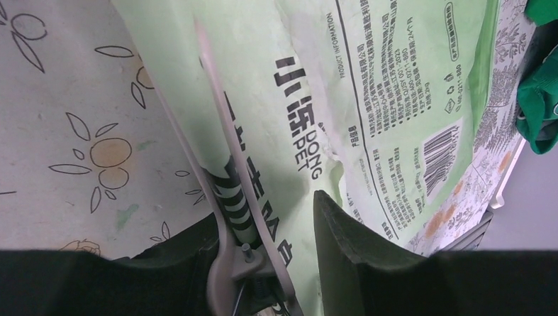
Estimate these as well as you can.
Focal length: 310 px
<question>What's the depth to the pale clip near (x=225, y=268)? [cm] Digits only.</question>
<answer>9.3</answer>
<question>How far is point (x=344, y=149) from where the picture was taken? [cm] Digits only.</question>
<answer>16.6</answer>
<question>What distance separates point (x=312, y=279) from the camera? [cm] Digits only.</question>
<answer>17.9</answer>
